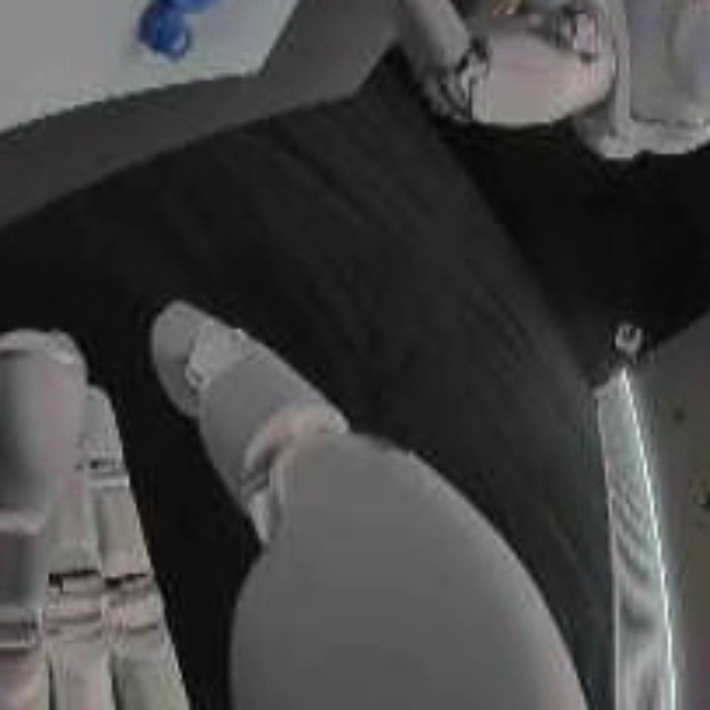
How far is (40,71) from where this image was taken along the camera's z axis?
157 mm

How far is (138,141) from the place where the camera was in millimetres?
294

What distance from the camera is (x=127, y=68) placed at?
21.2 cm

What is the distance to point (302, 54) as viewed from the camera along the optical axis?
452mm

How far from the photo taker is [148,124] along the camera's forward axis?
0.29 m
